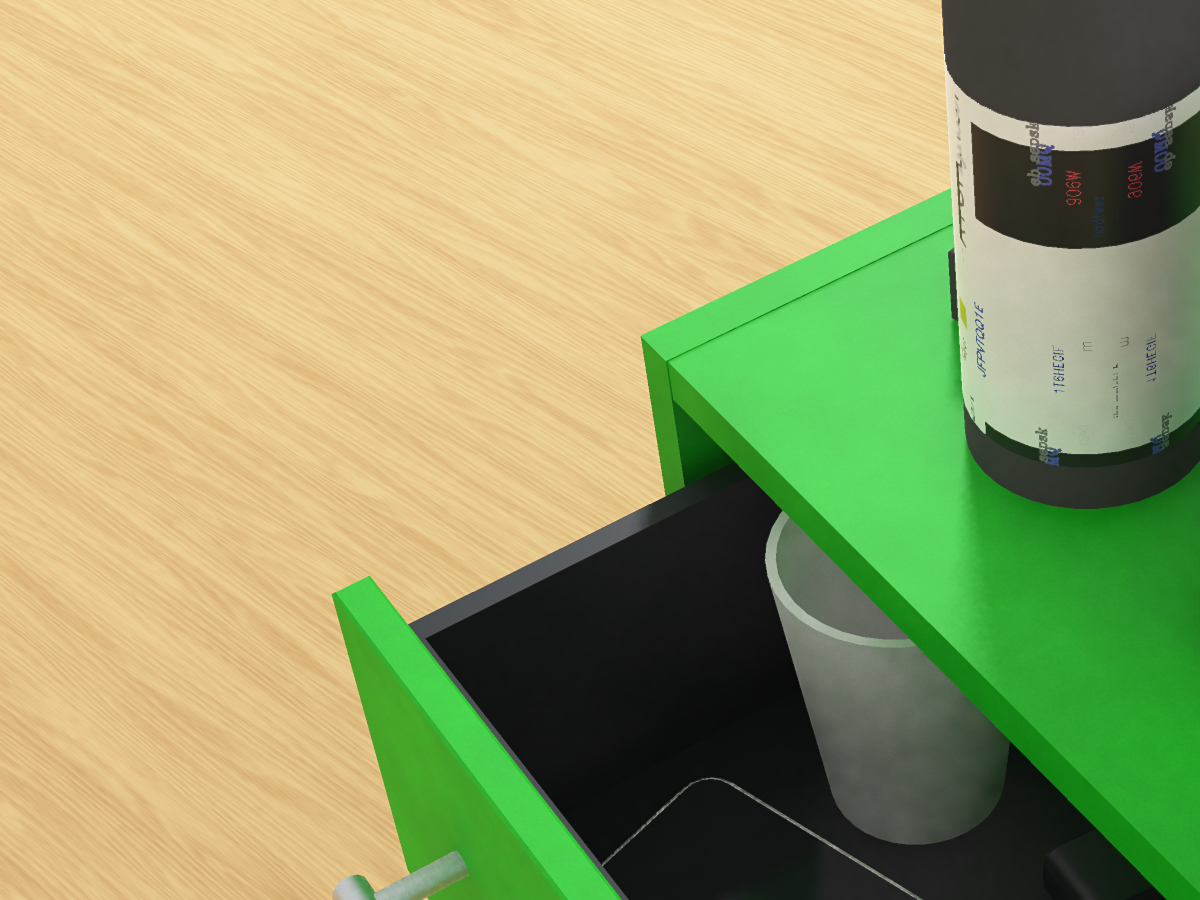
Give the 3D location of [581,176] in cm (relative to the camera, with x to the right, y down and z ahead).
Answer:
(-0.9, -13.5, 135.6)

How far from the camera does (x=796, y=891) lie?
804mm

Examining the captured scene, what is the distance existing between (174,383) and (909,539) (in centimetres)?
62.3

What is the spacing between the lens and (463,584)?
115.5cm

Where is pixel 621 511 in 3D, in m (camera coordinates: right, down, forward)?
(0.009, 0.026, 1.175)

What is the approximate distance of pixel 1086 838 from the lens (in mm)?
790

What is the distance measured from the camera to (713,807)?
832mm

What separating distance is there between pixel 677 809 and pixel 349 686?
12.32 inches

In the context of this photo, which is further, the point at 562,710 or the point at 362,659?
the point at 562,710

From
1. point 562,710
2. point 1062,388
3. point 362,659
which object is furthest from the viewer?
point 562,710

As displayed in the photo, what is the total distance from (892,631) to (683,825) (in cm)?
8.6

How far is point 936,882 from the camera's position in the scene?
811mm

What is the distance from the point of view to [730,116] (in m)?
1.377

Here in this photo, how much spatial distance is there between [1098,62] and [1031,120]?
23 millimetres

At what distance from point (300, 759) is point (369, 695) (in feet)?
1.073

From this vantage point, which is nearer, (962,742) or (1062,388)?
(1062,388)

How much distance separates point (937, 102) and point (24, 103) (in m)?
0.485

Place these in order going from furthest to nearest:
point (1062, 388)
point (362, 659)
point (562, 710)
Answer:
point (562, 710), point (362, 659), point (1062, 388)

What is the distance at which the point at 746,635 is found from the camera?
84.6 centimetres

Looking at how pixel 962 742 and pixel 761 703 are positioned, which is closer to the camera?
pixel 962 742

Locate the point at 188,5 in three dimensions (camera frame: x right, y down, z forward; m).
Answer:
(-0.227, -0.245, 1.520)

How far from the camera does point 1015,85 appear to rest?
2.098 ft

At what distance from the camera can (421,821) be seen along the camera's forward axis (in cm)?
78.8
